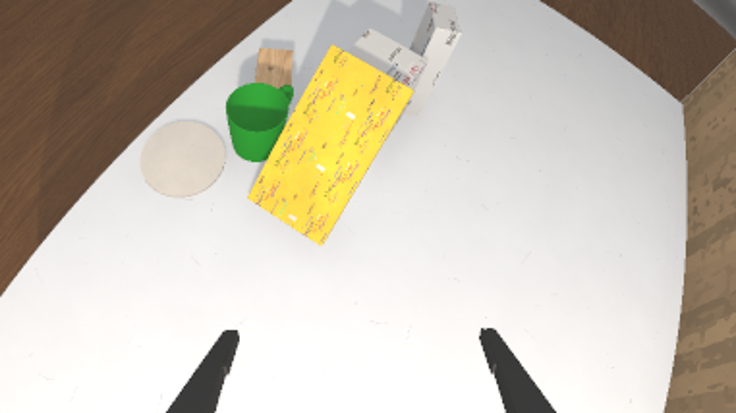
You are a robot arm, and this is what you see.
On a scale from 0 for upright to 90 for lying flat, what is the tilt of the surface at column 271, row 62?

~90°

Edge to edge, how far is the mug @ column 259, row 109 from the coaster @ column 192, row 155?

~1 cm

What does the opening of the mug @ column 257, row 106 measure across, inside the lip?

~7 cm

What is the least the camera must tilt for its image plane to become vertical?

~60°

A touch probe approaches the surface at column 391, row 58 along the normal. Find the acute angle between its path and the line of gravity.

~0°

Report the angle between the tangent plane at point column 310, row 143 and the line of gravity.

~47°

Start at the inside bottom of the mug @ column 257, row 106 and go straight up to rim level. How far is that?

~6 cm

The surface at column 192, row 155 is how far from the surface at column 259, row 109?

~10 cm

